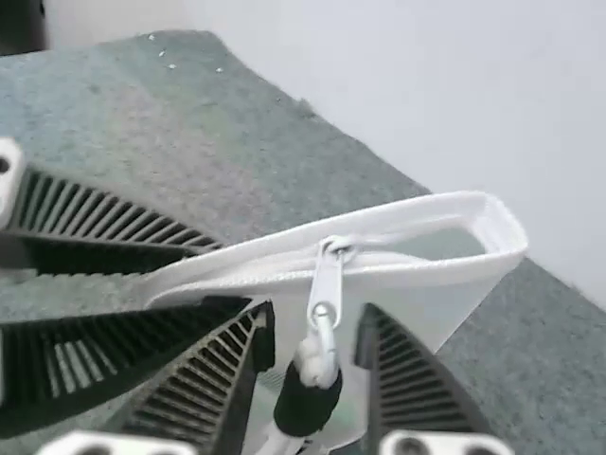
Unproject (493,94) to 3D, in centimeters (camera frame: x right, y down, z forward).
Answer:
(19.2, -14.0, 44.9)

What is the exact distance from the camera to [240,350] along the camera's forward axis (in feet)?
0.357

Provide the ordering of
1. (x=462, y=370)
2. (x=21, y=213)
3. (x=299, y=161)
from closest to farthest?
(x=21, y=213), (x=462, y=370), (x=299, y=161)

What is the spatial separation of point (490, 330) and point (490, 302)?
1.36 inches

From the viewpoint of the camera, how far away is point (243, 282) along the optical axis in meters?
0.142

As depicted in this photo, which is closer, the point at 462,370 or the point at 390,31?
the point at 462,370

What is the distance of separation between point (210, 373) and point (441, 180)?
18.57 inches

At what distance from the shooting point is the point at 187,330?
0.133 meters

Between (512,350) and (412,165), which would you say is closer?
(512,350)

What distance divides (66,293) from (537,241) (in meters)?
0.468

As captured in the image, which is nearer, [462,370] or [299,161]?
[462,370]

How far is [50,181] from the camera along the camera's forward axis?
0.399ft

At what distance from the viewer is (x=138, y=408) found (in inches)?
3.26

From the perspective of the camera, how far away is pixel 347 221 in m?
0.155

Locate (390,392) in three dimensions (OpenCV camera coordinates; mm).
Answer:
(17, 35, 91)

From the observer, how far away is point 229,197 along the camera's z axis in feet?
1.396

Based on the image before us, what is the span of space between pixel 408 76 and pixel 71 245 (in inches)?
18.26

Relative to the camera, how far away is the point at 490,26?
424 millimetres

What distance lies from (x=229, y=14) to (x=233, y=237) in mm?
441

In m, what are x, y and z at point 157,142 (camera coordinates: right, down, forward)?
(-0.164, -0.092, 0.459)

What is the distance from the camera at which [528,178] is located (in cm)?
46.2

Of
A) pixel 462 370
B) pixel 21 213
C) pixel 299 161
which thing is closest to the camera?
pixel 21 213
